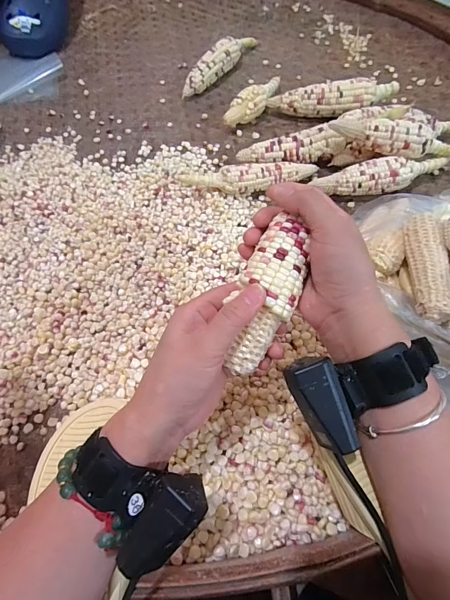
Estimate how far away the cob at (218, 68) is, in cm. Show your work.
Opposite edges: (182, 99), (249, 37)
Actual size ≈ 18.8 cm
Apparent size = √((249 - 182)² + (99 - 37)²) = 91 px
Focal length ≈ 330 px
Depth = focal length · actual size / apparent size = 330 · 18.8 / 91 = 68.2 cm
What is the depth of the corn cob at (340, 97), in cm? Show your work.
Opposite edges: (266, 107), (399, 89)
Actual size ≈ 23.8 cm
Apparent size = √((399 - 266)² + (107 - 89)²) = 134 px
Depth = focal length · actual size / apparent size = 330 · 23.8 / 134 = 58.6 cm
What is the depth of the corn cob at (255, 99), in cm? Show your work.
Opposite edges: (227, 126), (277, 76)
Actual size ≈ 13.1 cm
Apparent size = √((277 - 227)² + (126 - 76)²) = 71 px
Depth = focal length · actual size / apparent size = 330 · 13.1 / 71 = 60.9 cm
